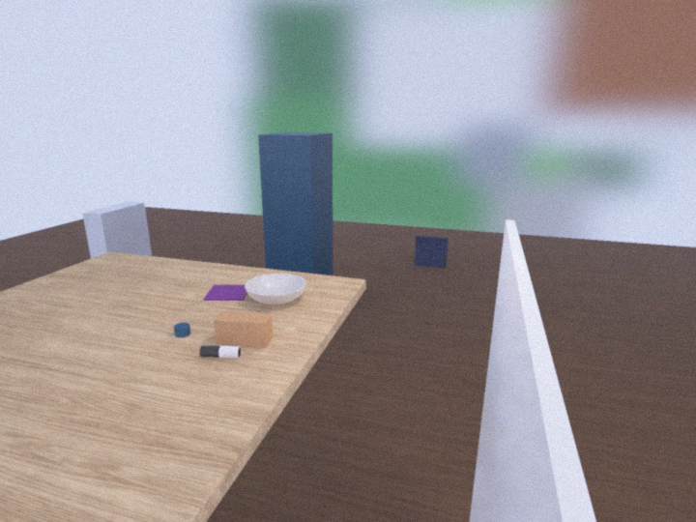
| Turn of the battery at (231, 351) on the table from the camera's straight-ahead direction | 87 deg |
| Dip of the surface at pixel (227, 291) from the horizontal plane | 0 deg |
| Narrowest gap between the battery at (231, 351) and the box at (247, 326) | 29 mm |
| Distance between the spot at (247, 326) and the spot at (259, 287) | 267 mm |
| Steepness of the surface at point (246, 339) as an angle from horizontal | 90 deg |
